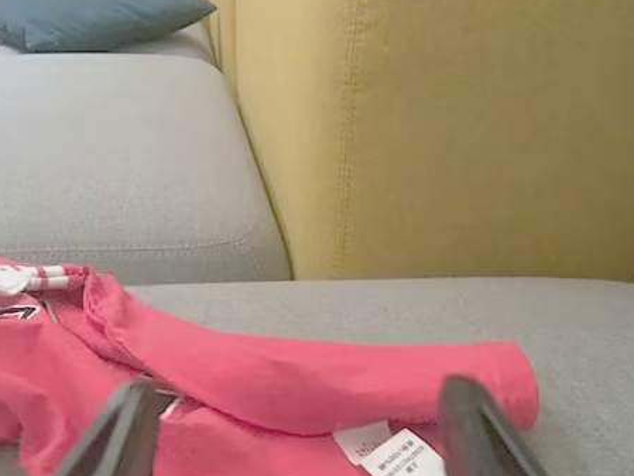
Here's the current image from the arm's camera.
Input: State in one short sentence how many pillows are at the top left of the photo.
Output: There is one pillow.
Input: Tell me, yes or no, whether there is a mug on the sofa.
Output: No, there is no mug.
Input: Pixel x=290, y=418: more than 20 cm from the lens or not?
Output: yes
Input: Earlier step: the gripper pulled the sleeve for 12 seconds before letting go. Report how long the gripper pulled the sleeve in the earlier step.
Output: 12 seconds
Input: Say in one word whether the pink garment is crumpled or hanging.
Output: Crumpled
Input: Tell me the distance between the camera and the yellow backrest at x=458, y=36. Report lengths in centimetres.
Output: Measured from the camera, the yellow backrest at x=458, y=36 is 53.5 cm away.
Input: nearer the camera? the blue cushion at x=85, y=10 or pixel x=606, y=324
Output: Between pixel x=606, y=324 and the blue cushion at x=85, y=10, the nearer to the camera turns out to be pixel x=606, y=324.
